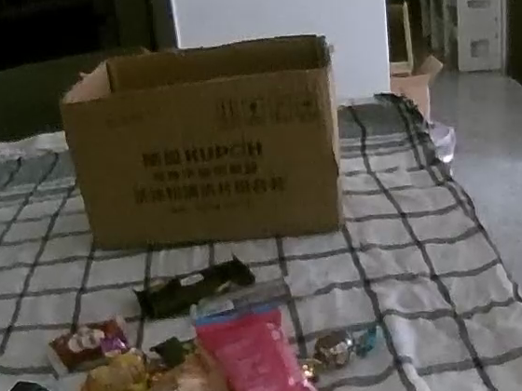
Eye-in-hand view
Going straight from the pink bag near x=267, y=379 to the brown cardboard box near x=189, y=143 covers 8.8 inches.
The estimated width of the brown cardboard box near x=189, y=143 is 9.0 inches.
